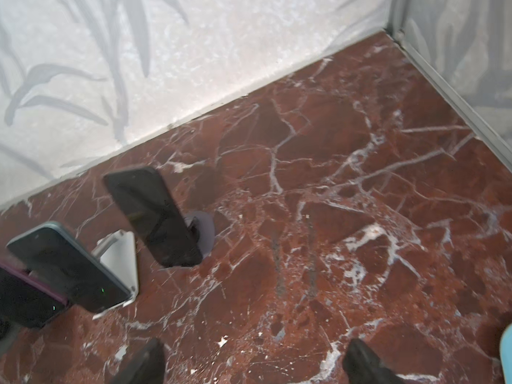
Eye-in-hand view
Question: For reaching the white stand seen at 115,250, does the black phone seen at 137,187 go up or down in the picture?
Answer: down

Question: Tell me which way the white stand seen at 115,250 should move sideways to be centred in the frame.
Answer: right

